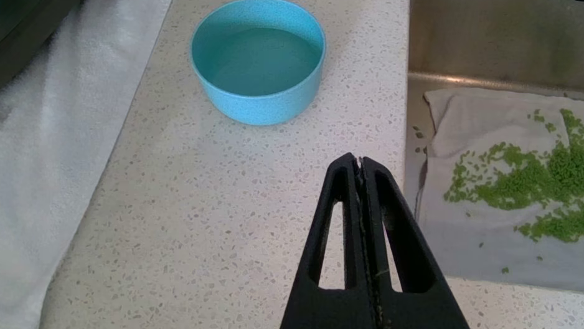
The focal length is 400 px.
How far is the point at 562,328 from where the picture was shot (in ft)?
0.915

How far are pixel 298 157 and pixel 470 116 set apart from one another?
1.353 feet

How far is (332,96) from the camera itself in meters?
0.386

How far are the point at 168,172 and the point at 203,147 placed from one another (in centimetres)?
3.7

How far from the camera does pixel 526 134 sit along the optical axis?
625 millimetres

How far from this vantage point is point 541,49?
0.602 meters

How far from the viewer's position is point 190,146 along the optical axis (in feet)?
1.207

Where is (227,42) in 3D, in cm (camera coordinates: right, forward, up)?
(-5.9, 38.3, 11.2)

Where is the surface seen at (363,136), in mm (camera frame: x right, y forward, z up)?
(66, 365, 25)

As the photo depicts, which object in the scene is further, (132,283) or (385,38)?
(385,38)

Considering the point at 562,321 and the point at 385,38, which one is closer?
the point at 562,321

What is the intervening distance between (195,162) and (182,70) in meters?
0.103

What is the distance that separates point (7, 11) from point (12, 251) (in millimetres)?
188

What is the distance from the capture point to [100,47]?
408 millimetres

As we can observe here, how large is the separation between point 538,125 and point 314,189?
488 mm

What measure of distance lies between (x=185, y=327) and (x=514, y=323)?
24.7 centimetres

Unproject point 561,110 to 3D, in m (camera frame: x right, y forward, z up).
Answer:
(0.453, 0.643, 0.091)

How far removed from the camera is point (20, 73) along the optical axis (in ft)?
1.280

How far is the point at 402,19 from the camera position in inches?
16.75

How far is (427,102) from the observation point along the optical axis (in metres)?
0.668
